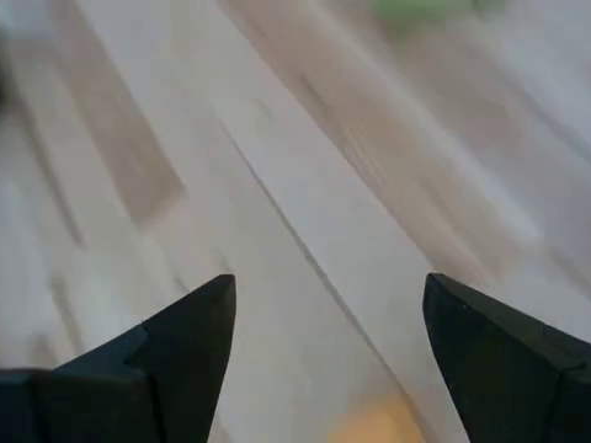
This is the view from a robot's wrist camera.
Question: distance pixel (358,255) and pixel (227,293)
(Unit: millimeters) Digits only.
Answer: 116

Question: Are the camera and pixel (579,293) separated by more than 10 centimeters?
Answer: yes

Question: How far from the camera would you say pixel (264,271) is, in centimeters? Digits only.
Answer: 22.1

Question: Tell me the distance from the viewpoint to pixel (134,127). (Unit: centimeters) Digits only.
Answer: 28.7

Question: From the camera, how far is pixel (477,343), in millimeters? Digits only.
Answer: 79

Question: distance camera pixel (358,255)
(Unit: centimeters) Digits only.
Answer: 19.9

